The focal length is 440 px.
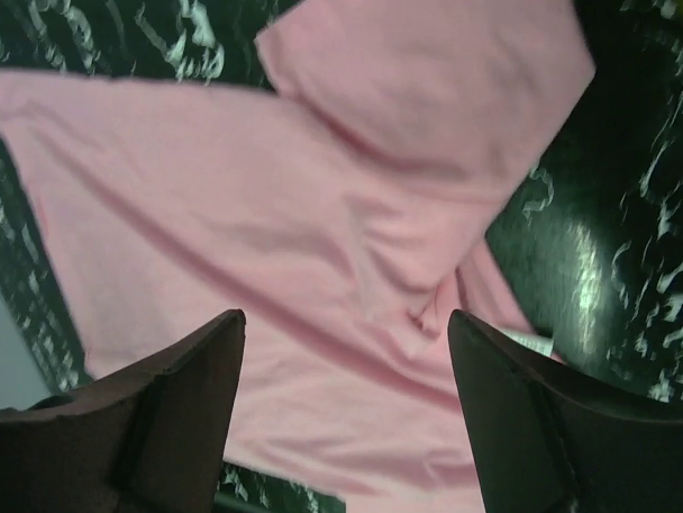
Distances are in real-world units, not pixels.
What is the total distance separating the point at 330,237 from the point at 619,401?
0.282m

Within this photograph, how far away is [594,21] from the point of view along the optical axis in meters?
0.220

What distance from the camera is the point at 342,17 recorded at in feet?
0.914

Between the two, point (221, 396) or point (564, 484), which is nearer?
point (564, 484)

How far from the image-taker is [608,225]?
252 mm

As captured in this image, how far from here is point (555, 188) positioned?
10.17 inches

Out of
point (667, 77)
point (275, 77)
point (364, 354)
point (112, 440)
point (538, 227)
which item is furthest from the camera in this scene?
point (364, 354)

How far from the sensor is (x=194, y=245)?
0.423 m

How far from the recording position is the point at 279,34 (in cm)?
30.3

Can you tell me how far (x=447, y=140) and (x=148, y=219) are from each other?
1.012ft

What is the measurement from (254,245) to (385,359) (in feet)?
0.491

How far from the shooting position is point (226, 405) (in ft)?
0.426

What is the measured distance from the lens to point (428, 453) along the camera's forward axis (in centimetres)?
38.6

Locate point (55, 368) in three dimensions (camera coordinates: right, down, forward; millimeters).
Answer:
(-441, 172, 678)

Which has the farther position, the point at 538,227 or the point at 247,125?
the point at 247,125

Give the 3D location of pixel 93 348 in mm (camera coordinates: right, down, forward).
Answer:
(-335, 124, 595)

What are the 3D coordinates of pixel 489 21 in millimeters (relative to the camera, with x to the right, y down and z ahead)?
(82, -130, 242)

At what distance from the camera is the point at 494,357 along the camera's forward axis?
0.101 meters

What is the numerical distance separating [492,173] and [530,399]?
21.3 cm

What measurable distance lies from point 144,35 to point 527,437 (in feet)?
1.304

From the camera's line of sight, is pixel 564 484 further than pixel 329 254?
No

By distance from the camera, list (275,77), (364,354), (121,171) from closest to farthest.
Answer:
(275,77) → (364,354) → (121,171)

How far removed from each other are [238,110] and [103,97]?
0.510 feet
